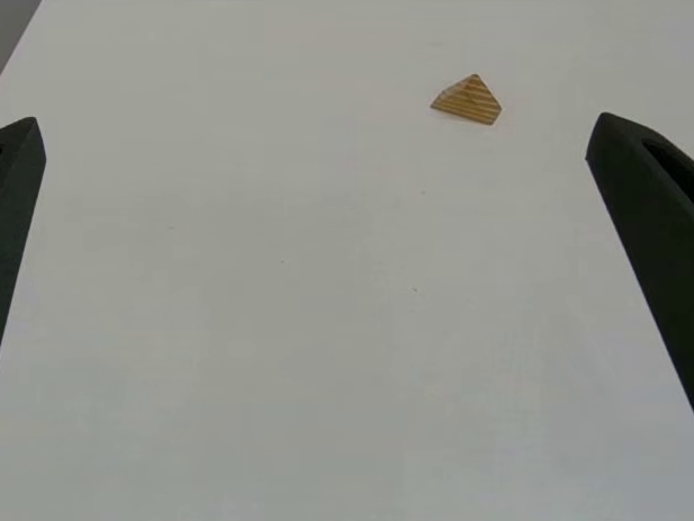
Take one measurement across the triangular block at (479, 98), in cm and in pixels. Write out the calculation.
Real span ≈ 4.2 cm
Edges: (446, 89), (501, 105)
Span in pixels = √((501 − 446)² + (105 − 89)²) = 57 px
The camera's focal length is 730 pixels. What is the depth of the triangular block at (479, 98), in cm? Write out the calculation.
Depth = focal length × real span ÷ span in pixels = 730 × 4.2 ÷ 57 = 53.8 cm
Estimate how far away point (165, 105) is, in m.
0.557
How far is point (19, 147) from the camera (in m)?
0.112
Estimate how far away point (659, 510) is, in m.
0.316
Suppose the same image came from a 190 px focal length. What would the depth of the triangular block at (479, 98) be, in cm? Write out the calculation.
Depth = focal length × real span ÷ span in pixels = 190 × 4.2 ÷ 57 = 14.0 cm
